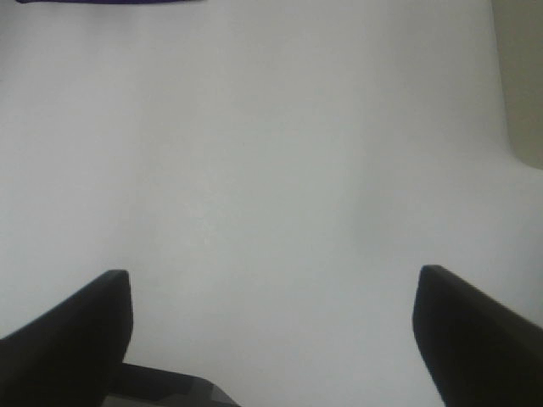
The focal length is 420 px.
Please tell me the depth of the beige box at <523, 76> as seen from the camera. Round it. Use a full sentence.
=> From the lens, the beige box at <523, 76> is about 0.34 m away.
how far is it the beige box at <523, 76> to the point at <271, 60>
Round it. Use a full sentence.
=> The distance of the beige box at <523, 76> from the point at <271, 60> is about 0.21 m.
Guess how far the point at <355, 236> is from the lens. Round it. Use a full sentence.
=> Seen from the camera, the point at <355, 236> lies at a depth of 0.39 m.
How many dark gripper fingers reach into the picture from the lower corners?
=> Two
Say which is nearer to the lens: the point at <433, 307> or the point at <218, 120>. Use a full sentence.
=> For the point at <433, 307> versus the point at <218, 120>, closer to the camera is the point at <433, 307>.
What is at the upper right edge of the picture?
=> A beige object with a rounded corner
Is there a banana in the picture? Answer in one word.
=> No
